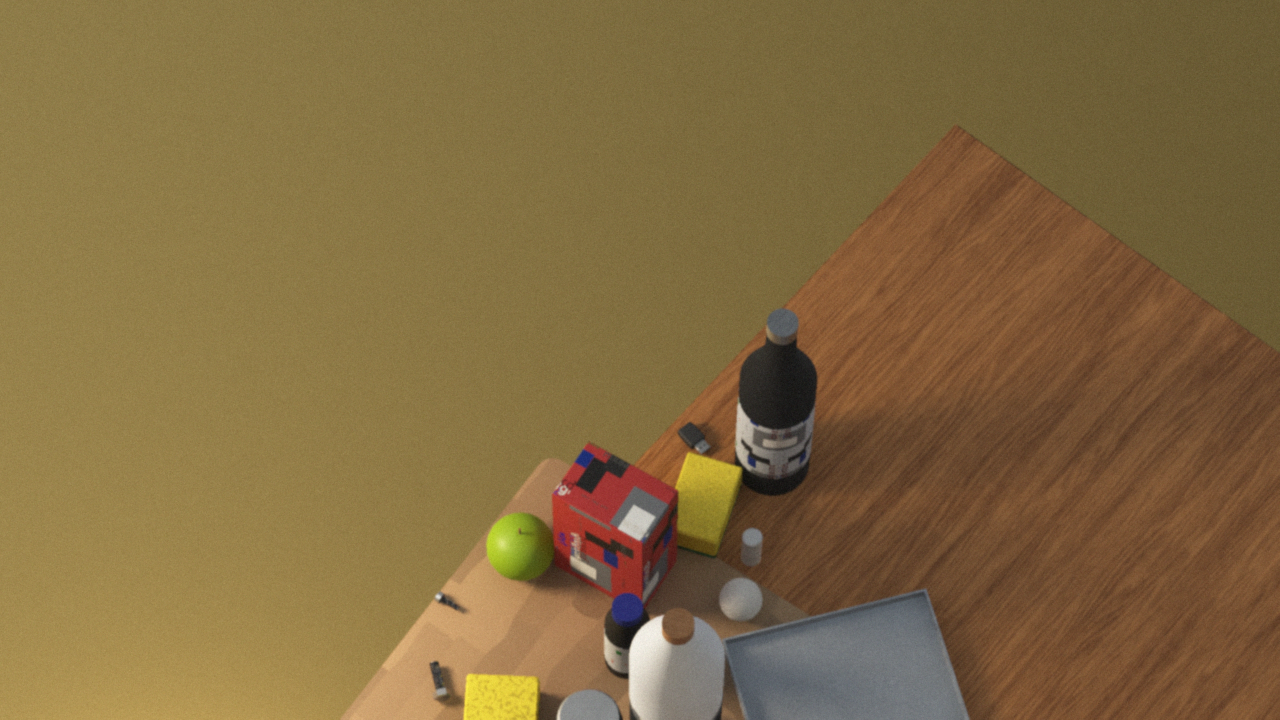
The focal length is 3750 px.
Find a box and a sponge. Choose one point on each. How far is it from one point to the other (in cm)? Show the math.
Box: at (614, 525), depth ≈ 359.4 cm
Sponge: at (705, 503), depth ≈ 374.5 cm
Gap across the image ≈ 9.1 cm
Depth gap = 374.5 - 359.4 = 15.1 cm
Straight-line distance = √(gap across the image² + depth gap²) = √(9.1² + 15.1²) = 17.6 cm
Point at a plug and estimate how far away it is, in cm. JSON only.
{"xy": [693, 438], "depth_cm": 381.1}
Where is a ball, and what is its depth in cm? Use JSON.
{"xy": [740, 599], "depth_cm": 369.5}
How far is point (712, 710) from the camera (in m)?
3.50
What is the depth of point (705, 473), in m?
3.76
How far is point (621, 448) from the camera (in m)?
4.51
